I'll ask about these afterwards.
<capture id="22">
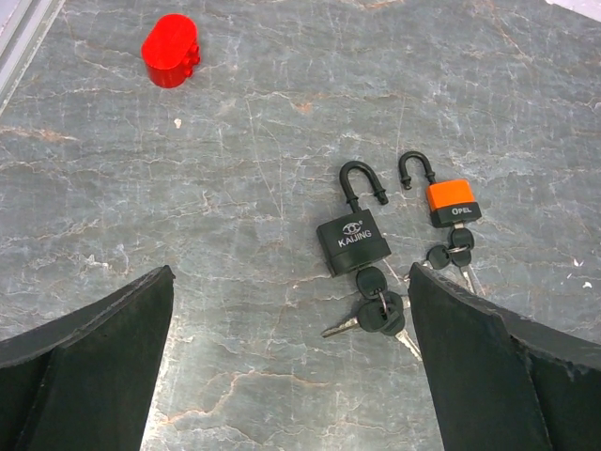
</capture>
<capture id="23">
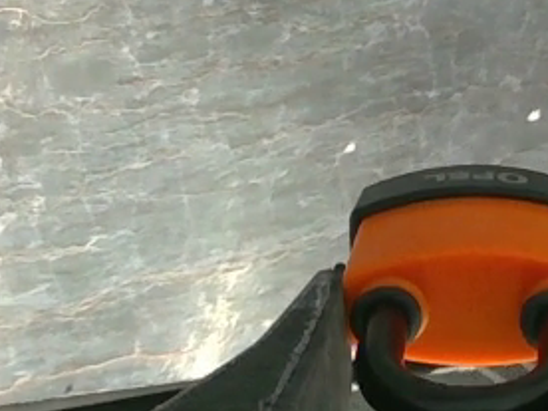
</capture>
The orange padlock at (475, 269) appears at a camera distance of 13.0 centimetres.
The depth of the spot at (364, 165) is 36.2 centimetres.
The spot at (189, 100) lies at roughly 30.8 centimetres from the camera.
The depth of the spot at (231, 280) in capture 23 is 37.2 centimetres.
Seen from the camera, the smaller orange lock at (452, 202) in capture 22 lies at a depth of 39.6 centimetres.
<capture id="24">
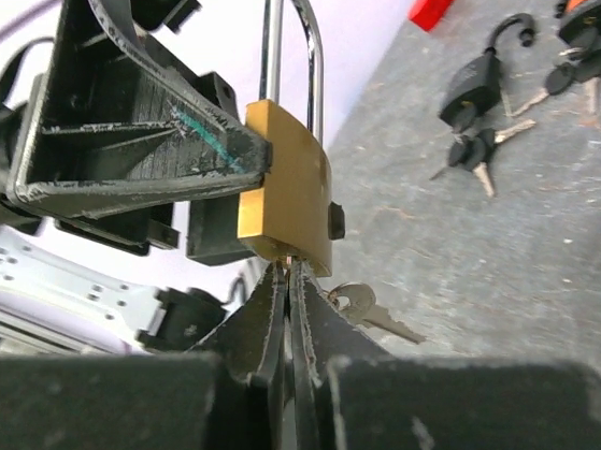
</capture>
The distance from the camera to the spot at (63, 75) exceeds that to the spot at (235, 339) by 7.7 centimetres.
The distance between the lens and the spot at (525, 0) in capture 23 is 34.2 centimetres.
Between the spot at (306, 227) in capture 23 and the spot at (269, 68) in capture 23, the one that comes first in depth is the spot at (269, 68) in capture 23.
